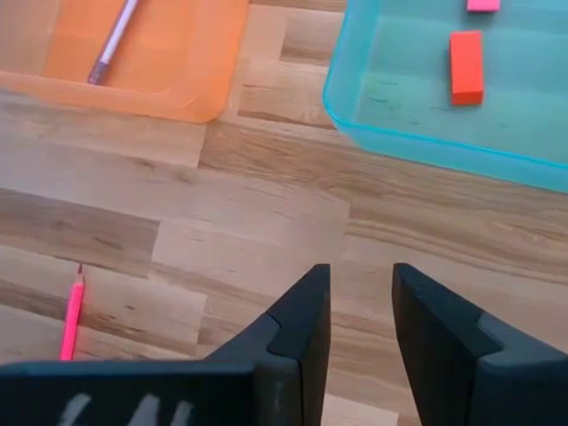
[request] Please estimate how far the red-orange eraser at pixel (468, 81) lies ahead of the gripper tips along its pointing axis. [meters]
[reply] 0.173
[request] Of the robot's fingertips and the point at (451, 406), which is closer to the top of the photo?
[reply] the robot's fingertips
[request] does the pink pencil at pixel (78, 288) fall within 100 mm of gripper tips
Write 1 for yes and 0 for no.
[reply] 0
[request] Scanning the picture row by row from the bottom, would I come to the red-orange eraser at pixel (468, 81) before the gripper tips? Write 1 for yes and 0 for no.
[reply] 0
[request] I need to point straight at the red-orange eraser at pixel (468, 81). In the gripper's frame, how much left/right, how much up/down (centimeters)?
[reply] right: 8.1, up: 4.9
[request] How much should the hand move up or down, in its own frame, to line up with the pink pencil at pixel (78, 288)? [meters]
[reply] down: 0.097
